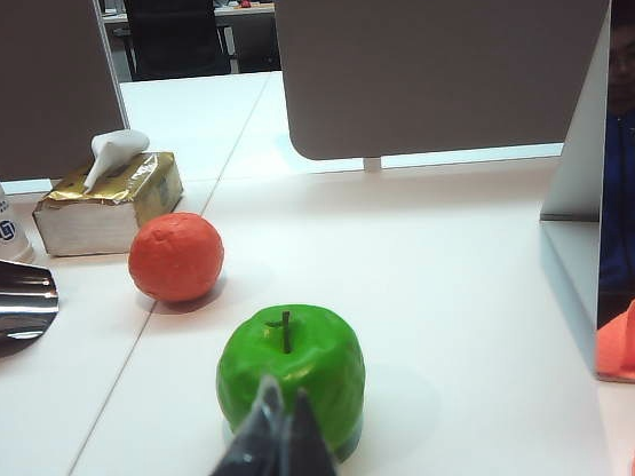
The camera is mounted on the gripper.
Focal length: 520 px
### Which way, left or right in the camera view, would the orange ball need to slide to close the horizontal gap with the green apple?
Right

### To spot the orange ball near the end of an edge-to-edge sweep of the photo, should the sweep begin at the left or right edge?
Right

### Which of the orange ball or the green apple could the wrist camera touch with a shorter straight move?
The green apple

